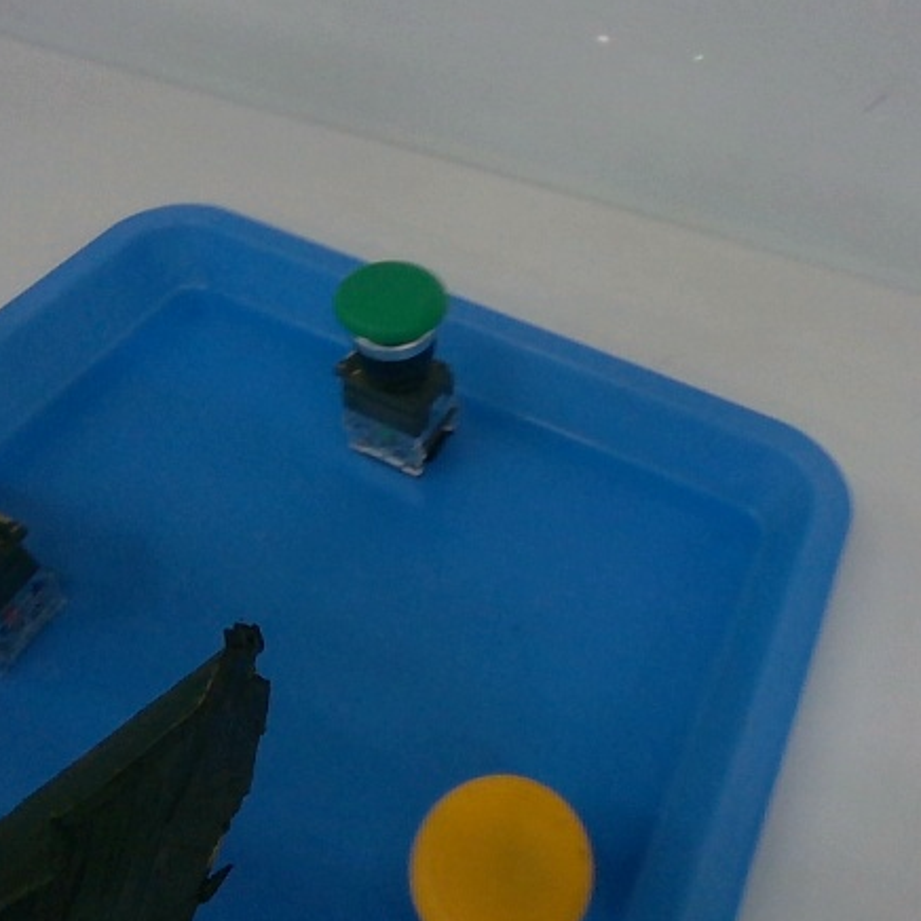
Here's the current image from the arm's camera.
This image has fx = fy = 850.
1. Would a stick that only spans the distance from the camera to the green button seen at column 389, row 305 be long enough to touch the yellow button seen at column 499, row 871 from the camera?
Yes
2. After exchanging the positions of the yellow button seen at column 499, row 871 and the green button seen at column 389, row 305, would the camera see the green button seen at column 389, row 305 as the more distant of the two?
No
